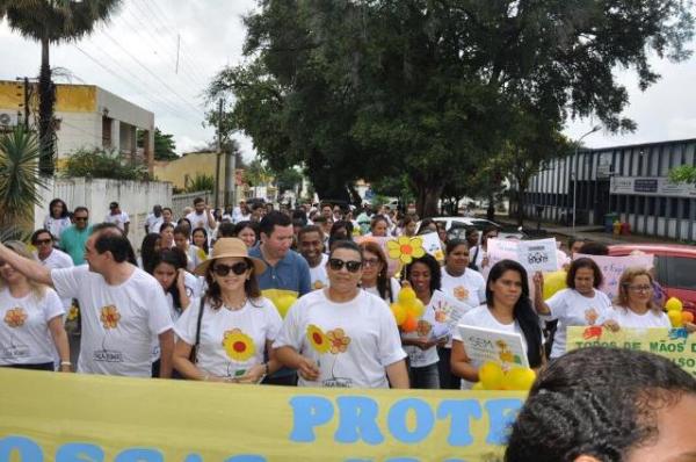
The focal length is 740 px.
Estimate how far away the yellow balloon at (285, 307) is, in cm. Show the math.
Edge pixels: (277, 309), (297, 298)
Actual span ~ 15.3 cm
Span in pixels = sqrt((297 - 277)**2 + (309 - 298)**2) = 23 px
Distance = focal length * actual span / span in pixels = 740 * 15.3 / 23 = 492.3 cm
